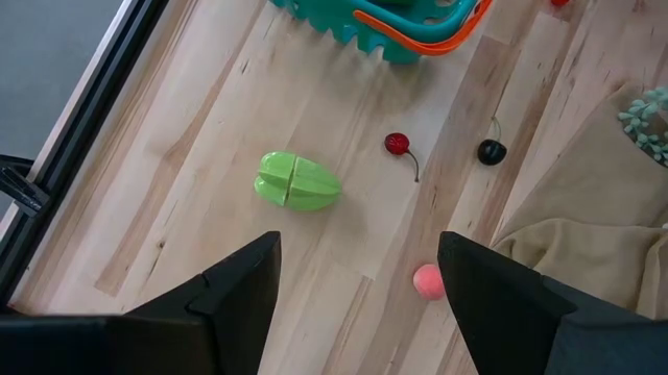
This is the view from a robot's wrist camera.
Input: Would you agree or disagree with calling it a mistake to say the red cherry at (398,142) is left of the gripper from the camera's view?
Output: Agree.
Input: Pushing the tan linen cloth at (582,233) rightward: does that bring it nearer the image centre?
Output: No.
